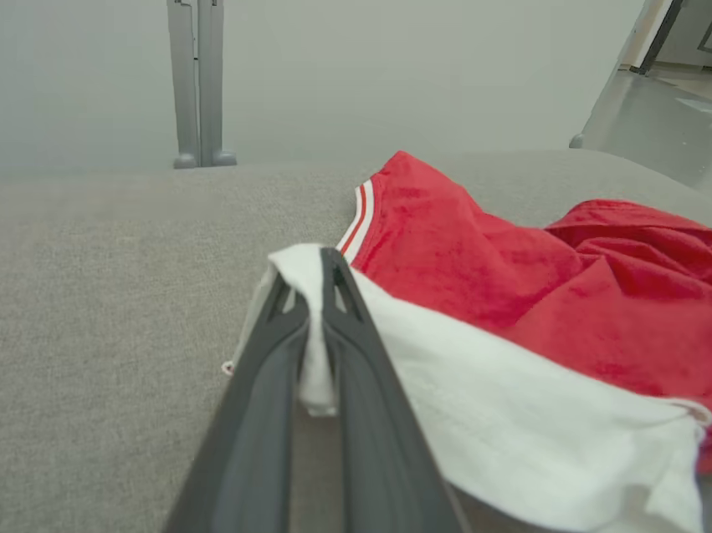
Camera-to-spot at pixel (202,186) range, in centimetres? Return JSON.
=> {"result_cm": 33.4}
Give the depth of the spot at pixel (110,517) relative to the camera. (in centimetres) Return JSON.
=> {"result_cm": 14.1}
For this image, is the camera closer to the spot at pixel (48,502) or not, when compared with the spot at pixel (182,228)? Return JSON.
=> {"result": true}
